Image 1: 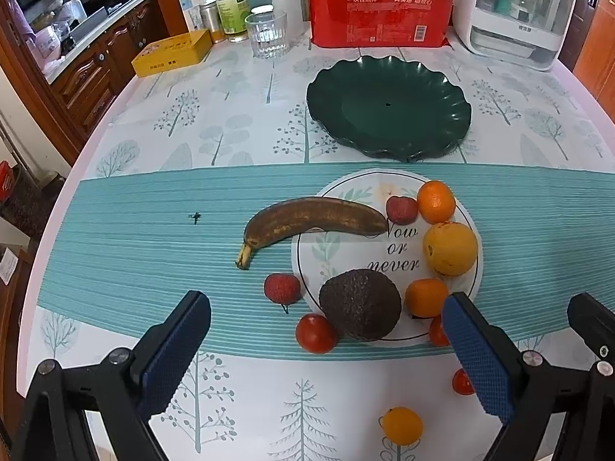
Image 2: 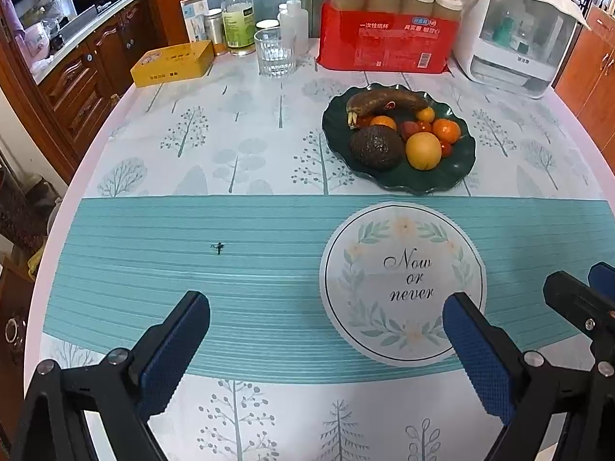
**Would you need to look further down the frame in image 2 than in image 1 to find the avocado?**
no

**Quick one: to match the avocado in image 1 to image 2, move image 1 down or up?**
up

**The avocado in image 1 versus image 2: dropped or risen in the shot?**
dropped

